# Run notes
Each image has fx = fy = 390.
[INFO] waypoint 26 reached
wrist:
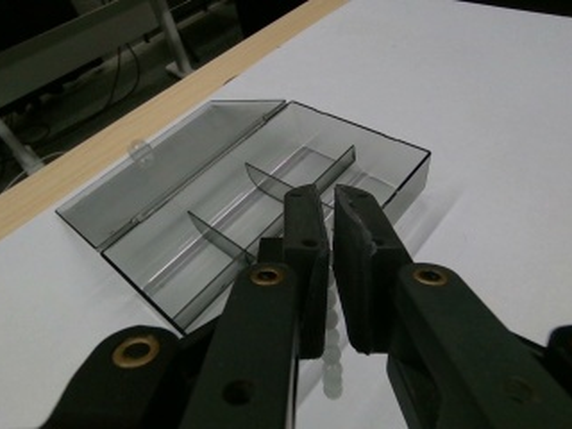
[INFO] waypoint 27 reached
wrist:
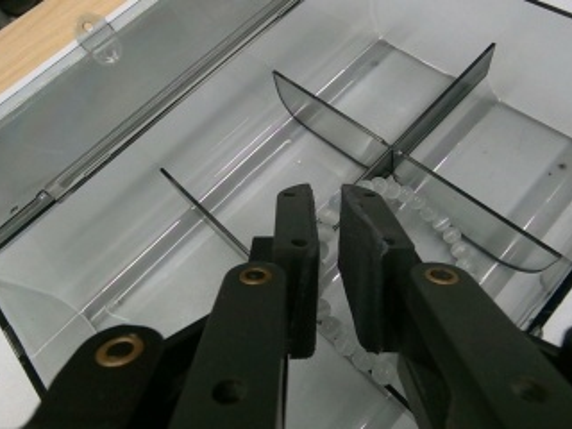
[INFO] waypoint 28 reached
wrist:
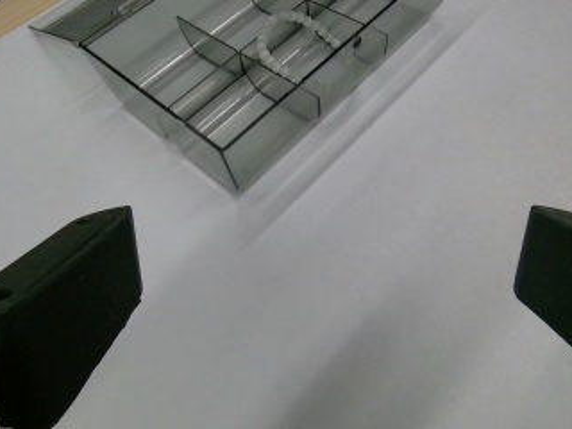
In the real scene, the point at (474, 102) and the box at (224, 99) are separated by 15 cm, point to point.
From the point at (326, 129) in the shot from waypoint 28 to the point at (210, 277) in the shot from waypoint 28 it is 10 cm.
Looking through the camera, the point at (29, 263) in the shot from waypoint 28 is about 7 cm away.
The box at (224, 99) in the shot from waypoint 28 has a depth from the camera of 24 cm.
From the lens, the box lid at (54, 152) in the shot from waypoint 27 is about 19 cm away.
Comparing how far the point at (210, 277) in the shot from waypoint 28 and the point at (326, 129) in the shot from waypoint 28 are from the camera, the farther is the point at (326, 129) in the shot from waypoint 28.
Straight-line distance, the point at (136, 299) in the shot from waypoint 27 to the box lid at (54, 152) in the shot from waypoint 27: 9 cm.
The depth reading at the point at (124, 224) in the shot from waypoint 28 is 9 cm.
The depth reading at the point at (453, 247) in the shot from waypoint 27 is 13 cm.
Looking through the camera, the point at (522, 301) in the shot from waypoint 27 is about 12 cm away.
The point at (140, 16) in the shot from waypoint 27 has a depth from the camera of 22 cm.
